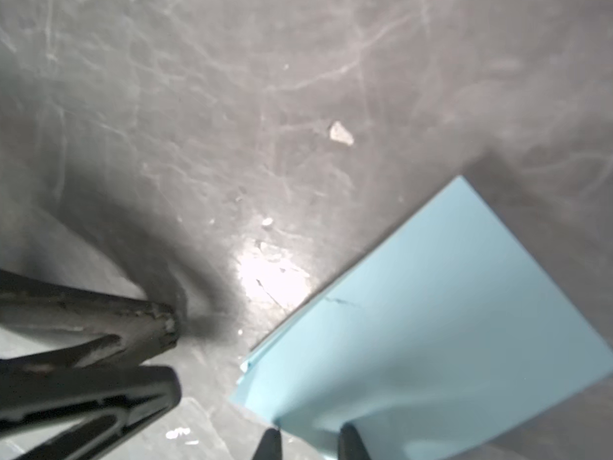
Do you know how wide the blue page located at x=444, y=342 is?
Close to 7.6 centimeters.

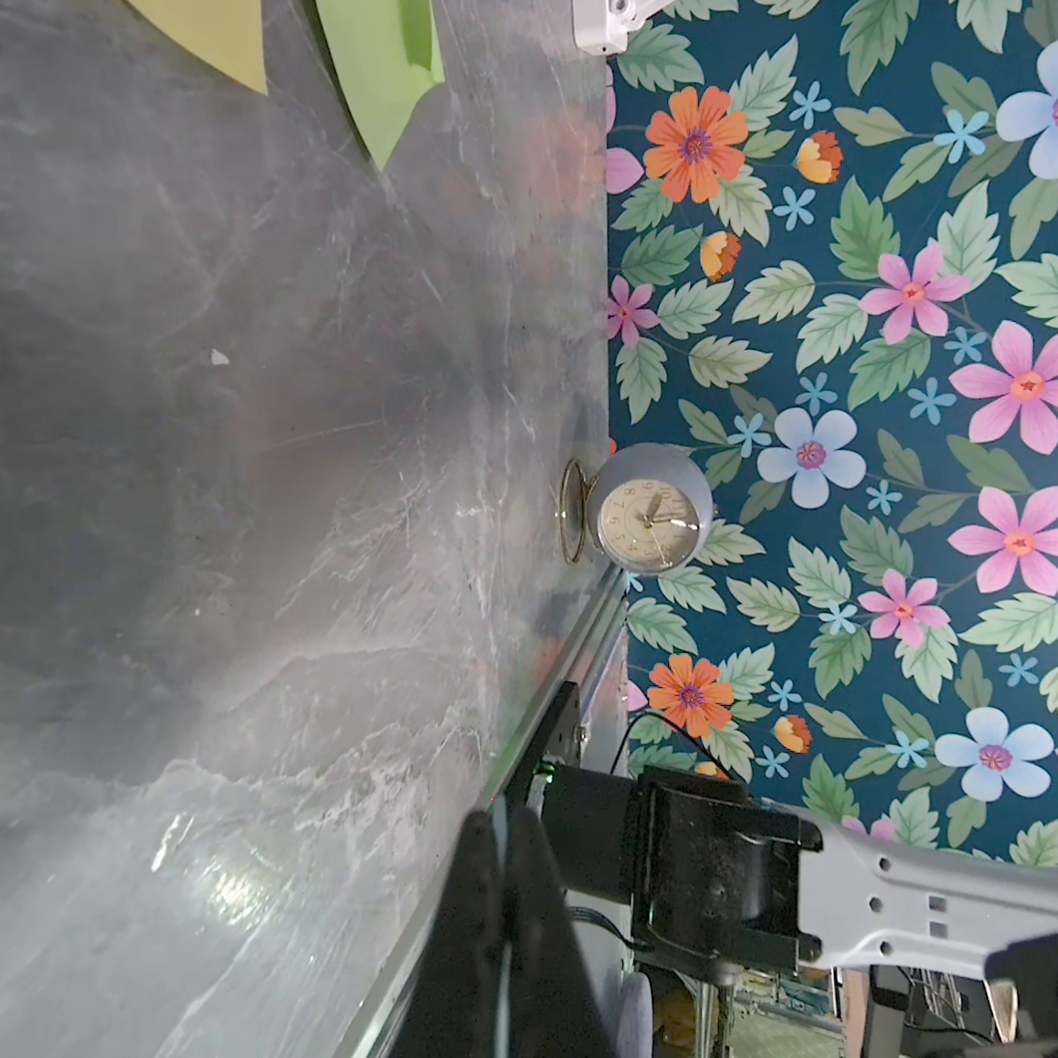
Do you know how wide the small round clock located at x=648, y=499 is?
Close to 8.7 centimeters.

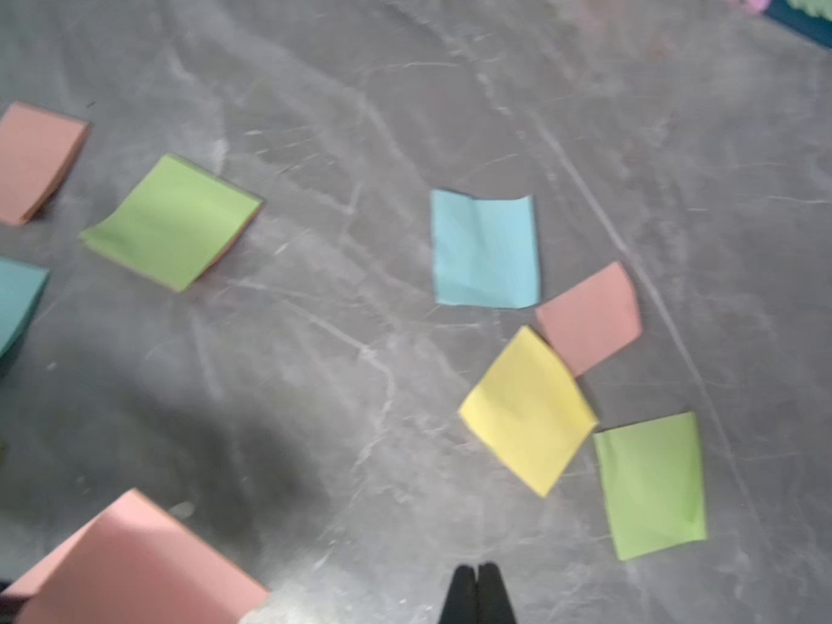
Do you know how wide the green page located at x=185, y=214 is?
Close to 7.9 centimeters.

